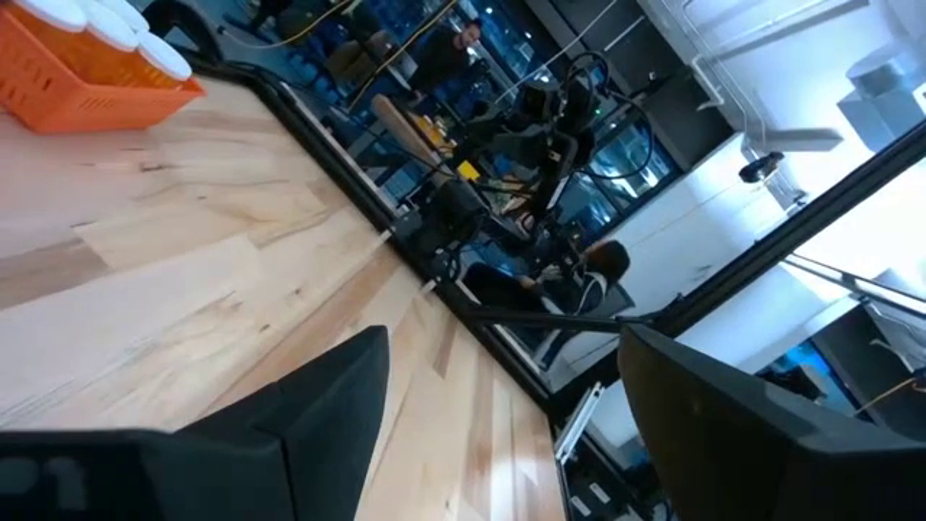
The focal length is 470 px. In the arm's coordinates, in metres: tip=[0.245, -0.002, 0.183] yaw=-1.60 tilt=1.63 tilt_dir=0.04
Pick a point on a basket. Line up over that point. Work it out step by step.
Basket: at (55, 103)
Where the gripper would land: below the image
Offset right in the image ≈ -0.235 m
Offset up in the image ≈ 0.213 m
Image right, in the arm's axes = (cos(yaw), sin(yaw)) = (cos(-1.60), sin(-1.60)) = (-0.029, -1.000)
Image up, in the arm's axes = (-sin(yaw), cos(yaw)) = (1.000, -0.029)
Move = offset right × image right + offset up × image up = -0.235 × (-0.029, -1.000) + 0.213 × (1.000, -0.029) = (0.220, 0.229) m
New position = tip + move = (0.245, -0.002) + (0.220, 0.229) = (0.465, 0.227) m
Length of the move = √(0.220² + 0.229²) = 0.318 m
Lined up to begin with (within 0.02 m)? 0.318 ≥ 0.02, so no
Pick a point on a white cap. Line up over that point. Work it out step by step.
White cap: at (155, 49)
Where the gripper would land: below the image
Offset right in the image ≈ -0.263 m
Offset up in the image ≈ 0.302 m
Image right, in the arm's axes = (cos(yaw), sin(yaw)) = (cos(-1.60), sin(-1.60)) = (-0.029, -1.000)
Image up, in the arm's axes = (-sin(yaw), cos(yaw)) = (1.000, -0.029)
Move = offset right × image right + offset up × image up = -0.263 × (-0.029, -1.000) + 0.302 × (1.000, -0.029) = (0.310, 0.254) m
New position = tip + move = (0.245, -0.002) + (0.310, 0.254) = (0.555, 0.252) m
Length of the move = √(0.310² + 0.254²) = 0.401 m
Lined up to begin with (within 0.02 m)? 0.401 ≥ 0.02, so no
